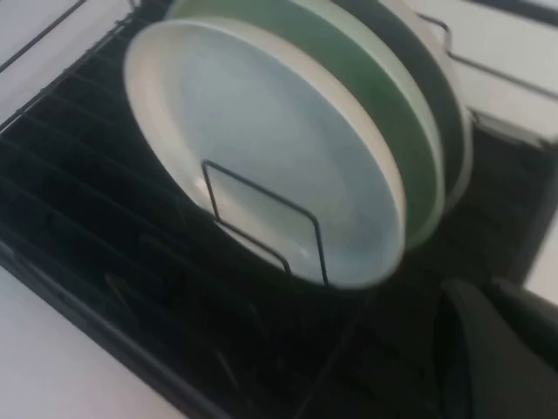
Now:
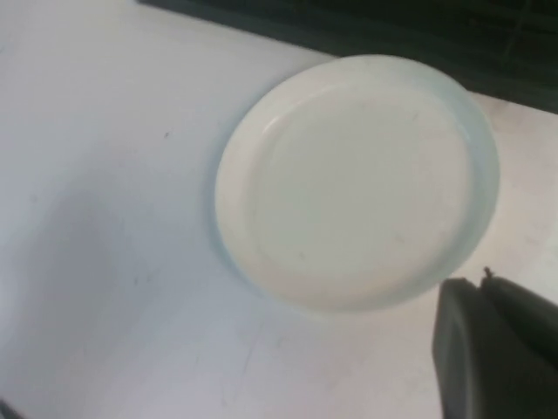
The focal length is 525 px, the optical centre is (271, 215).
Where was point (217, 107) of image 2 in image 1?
out of view
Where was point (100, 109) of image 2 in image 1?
out of view
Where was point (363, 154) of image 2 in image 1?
out of view
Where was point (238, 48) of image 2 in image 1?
[25, 311]
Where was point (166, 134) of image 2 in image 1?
out of view
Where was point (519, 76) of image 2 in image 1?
out of view
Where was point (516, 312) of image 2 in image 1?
on the gripper
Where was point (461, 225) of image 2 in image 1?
out of view
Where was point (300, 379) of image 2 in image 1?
out of view
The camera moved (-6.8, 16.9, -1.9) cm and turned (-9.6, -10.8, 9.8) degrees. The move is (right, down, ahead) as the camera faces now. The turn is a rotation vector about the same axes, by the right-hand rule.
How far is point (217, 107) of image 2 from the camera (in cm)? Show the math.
In image 1: out of view, so can't triangulate
Depth by eye ≈ 43.5 cm
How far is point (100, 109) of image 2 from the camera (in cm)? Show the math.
In image 1: out of view, so can't triangulate
Depth by eye ≈ 48.2 cm
